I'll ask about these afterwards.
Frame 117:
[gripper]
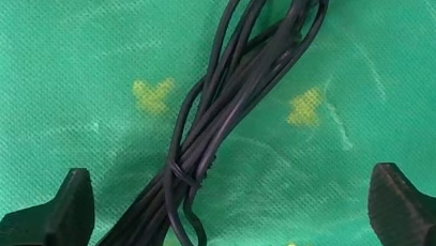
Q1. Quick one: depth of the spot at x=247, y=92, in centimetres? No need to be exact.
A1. 16

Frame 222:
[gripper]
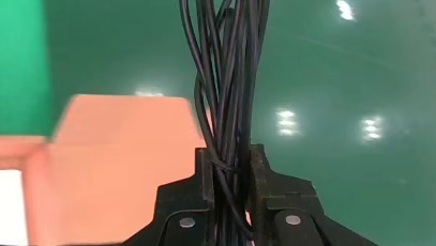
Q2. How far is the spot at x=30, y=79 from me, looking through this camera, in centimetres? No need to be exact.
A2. 48

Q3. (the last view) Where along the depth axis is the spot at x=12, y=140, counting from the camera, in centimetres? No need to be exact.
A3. 41

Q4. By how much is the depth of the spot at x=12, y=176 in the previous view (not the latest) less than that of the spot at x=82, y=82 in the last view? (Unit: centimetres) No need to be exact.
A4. 37

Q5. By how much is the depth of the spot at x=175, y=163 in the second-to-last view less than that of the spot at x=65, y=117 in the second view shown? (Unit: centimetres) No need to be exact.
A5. 29

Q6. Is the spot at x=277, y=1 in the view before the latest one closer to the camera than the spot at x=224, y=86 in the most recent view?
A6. No.

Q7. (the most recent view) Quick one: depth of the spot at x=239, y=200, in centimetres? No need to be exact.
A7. 15

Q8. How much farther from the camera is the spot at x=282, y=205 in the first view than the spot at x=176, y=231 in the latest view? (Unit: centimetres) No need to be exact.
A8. 7

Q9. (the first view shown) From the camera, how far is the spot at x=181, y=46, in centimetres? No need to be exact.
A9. 17

